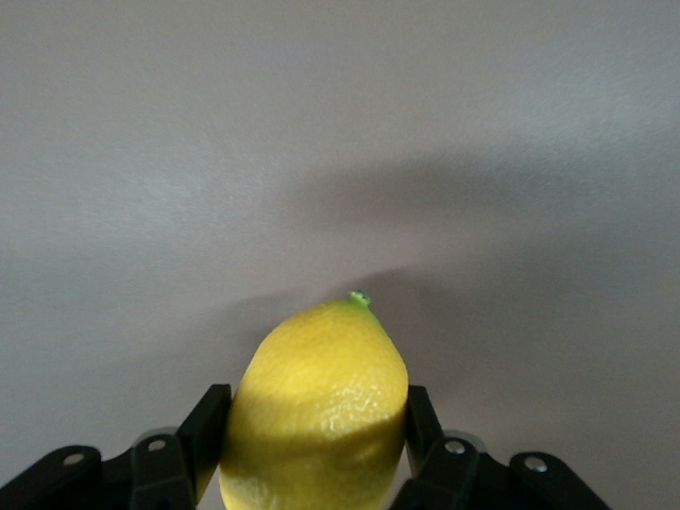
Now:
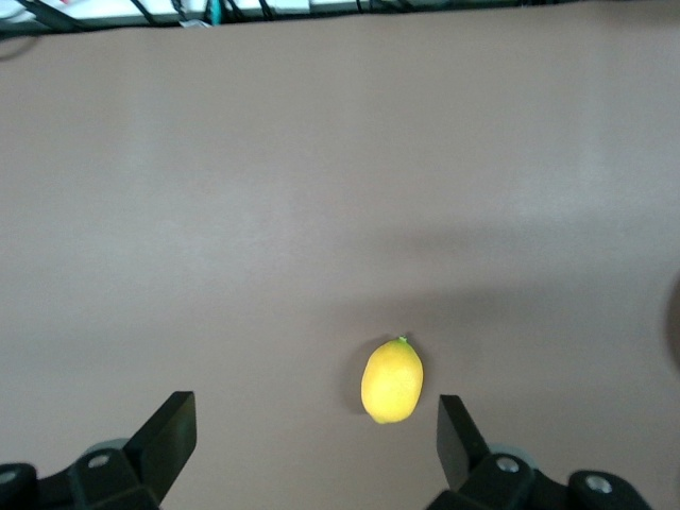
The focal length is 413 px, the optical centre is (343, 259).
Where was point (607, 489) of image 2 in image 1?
on the gripper
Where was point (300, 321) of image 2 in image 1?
[157, 268]
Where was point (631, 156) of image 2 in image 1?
out of view
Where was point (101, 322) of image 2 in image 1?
out of view
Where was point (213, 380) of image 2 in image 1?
out of view
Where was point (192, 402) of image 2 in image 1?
on the gripper
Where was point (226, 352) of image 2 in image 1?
[11, 350]
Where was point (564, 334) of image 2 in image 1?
out of view
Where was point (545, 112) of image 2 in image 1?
out of view
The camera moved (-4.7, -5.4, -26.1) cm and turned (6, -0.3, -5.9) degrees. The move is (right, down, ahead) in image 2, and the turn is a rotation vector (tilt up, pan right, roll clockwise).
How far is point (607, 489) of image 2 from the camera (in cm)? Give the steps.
Match in image 1: it moves with the camera, so can't triangulate
Depth ≈ 9.3 cm
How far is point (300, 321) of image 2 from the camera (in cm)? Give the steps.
Match in image 1: (157, 268)
Lens distortion: small
With the camera's turn undone = (157, 268) rotated by (-6, 0.3, 5.9) degrees = (156, 292)
Parallax in x = 156 - 300 = -144 px
Pixels from centre = 156 - 343 = -187 px
Depth = (focal length · move right - pixels from centre · move ahead) / parallax = (413 · (-4.7) - (-187) · (-26.1)) / (-144) = (-1941.1 - 4880.7) / (-144) = -6821.8 / (-144) = 47.4 cm
